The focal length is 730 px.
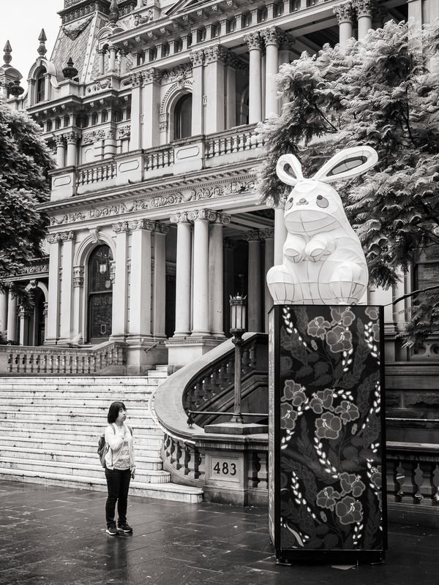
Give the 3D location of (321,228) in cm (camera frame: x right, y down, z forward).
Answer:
(132, -83, 945)

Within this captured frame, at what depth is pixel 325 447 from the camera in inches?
322

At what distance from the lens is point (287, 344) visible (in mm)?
8359

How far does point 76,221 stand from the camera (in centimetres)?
2866

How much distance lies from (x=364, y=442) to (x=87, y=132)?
2902 centimetres

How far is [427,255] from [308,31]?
9.73 metres

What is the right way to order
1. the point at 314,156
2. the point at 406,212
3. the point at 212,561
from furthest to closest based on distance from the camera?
the point at 314,156
the point at 406,212
the point at 212,561

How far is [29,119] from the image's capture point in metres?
31.2

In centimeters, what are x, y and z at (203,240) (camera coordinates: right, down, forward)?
(-52, -171, 2430)

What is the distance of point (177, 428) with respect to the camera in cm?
1347

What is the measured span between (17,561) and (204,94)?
2080 centimetres

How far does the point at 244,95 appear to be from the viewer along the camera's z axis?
27.8m

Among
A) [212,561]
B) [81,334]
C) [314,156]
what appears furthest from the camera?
[81,334]

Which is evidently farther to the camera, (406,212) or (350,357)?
(406,212)

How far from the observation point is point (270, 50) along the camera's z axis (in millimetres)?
24516

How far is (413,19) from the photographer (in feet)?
53.2

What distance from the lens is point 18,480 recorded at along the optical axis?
1484 cm

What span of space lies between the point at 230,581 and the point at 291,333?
9.02ft

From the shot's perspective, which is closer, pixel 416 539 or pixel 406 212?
pixel 416 539

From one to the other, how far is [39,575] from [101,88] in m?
29.7

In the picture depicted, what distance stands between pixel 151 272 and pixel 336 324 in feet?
60.9

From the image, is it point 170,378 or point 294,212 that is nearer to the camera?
point 294,212

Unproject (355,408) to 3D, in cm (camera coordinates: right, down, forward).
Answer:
(152, 130, 823)
